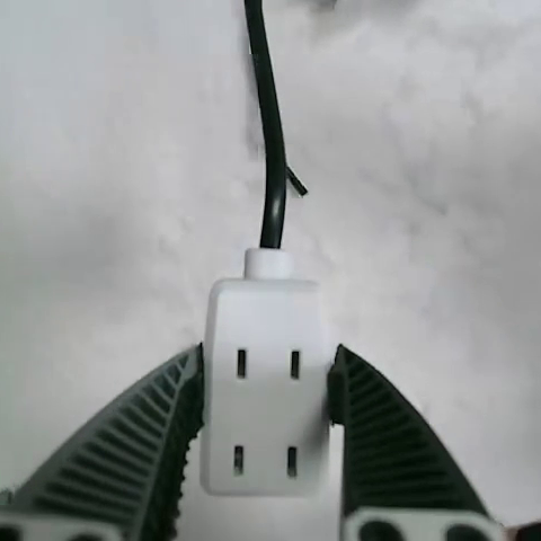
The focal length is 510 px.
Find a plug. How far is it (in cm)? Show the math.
Position in the image: (267, 355)
Endpoints: (263, 494), (270, 249)
Apparent size = √((270 − 263)² + (494 − 249)²) = 245 px
True size ≈ 5.8 cm
Depth = focal length × true size / apparent size = 510 × 5.8 / 245 = 12.1 cm
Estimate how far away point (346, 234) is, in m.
0.229
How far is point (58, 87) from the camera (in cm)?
23.0
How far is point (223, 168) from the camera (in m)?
0.229
